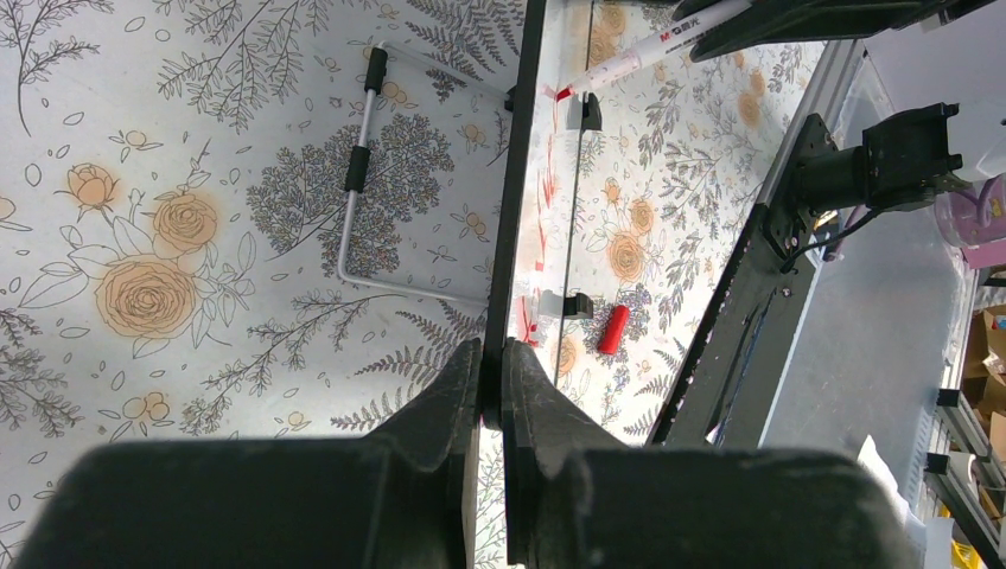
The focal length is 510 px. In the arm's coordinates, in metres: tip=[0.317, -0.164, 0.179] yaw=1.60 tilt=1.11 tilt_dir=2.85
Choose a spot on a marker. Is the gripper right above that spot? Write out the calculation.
Marker: pixel (679, 36)
Going straight down, the gripper lands at: (344, 357)
Gap right in the image: about 0.073 m
Gap up in the image: about 0.122 m
Image right, in the arm's axes = (cos(yaw), sin(yaw)) = (cos(1.60), sin(1.60)) = (-0.029, 1.000)
Image up, in the arm's axes = (-sin(yaw), cos(yaw)) = (-1.000, -0.029)
Move = gap right * image right + gap up * image up = 0.073 * (-0.029, 1.000) + 0.122 * (-1.000, -0.029) = (-0.124, 0.069) m
Target = tip + move = (0.317, -0.164) + (-0.124, 0.069) = (0.193, -0.095) m
Distance to move = sqrt((-0.124)^2 + 0.069^2) = 0.142 m
Lined up (within 0.02 m)? 0.142 >= 0.02, so no
